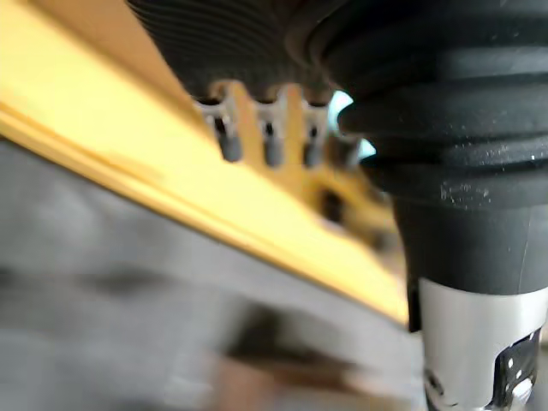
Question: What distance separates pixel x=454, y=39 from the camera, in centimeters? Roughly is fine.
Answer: Close to 5 centimeters.

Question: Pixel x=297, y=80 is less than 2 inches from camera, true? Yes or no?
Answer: No.

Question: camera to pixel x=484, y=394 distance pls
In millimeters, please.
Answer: 68 millimeters.

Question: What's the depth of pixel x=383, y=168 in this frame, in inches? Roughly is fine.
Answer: Somewhere near 3 inches.

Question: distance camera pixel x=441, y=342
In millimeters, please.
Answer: Close to 72 millimeters.

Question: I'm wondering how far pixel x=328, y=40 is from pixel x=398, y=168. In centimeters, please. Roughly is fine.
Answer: I get 4 centimeters.

